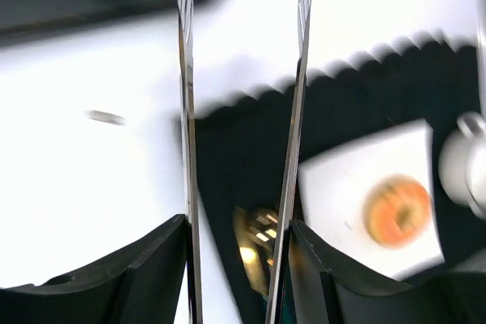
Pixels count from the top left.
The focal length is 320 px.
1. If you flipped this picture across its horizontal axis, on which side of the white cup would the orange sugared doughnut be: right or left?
left
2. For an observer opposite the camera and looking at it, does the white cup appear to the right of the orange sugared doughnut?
no
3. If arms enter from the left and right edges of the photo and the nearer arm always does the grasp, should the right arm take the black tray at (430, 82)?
yes
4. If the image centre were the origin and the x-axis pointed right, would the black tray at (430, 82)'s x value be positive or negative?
positive
